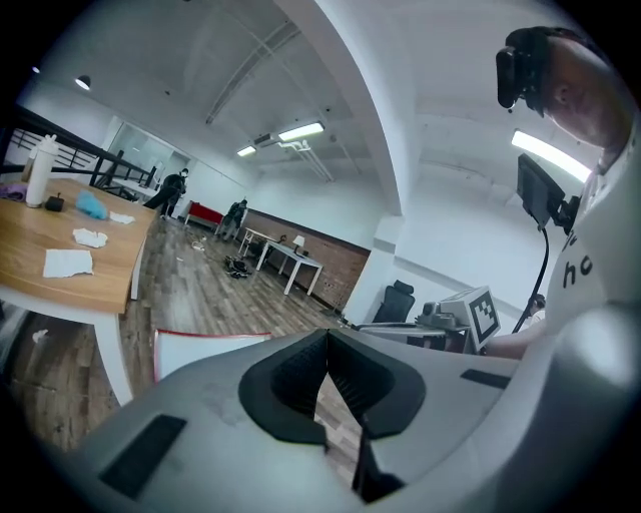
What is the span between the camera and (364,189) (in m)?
3.17

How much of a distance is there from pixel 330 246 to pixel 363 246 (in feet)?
2.57

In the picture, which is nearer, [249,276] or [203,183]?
[249,276]

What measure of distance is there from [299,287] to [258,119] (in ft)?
14.53

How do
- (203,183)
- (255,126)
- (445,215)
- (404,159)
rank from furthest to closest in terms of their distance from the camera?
(203,183)
(255,126)
(445,215)
(404,159)

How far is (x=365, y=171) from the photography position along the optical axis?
3.27m

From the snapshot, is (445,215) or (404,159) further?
(445,215)

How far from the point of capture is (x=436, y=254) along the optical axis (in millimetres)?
2120

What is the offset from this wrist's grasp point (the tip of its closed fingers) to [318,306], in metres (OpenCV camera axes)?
(-0.109, 0.949, 2.790)

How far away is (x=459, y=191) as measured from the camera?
206.3cm

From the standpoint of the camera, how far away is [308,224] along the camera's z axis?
3707 millimetres

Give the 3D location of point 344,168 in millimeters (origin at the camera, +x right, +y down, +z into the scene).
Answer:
(507, -2208, 3542)

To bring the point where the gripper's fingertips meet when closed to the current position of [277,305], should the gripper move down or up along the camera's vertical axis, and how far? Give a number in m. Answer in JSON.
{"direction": "down", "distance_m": 0.696}

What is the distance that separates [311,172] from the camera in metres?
4.14

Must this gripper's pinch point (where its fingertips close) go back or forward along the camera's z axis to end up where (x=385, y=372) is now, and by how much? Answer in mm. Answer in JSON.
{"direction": "back", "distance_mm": 48}

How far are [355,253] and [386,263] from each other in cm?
71.5

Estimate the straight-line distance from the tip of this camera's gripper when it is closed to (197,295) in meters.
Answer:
1.93

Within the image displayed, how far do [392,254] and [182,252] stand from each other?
11.859 feet

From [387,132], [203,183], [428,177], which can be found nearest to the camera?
[387,132]

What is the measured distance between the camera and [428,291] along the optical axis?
2116 millimetres

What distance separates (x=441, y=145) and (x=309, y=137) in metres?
2.63

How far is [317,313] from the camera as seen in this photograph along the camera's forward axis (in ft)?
8.37

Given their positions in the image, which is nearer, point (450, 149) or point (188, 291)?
point (188, 291)

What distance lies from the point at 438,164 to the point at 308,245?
3134mm

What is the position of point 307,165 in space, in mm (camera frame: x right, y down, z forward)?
(-462, -2567, 3961)

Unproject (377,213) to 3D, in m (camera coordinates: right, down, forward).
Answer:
(1.064, -0.834, 2.900)

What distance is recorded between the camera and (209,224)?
4616mm
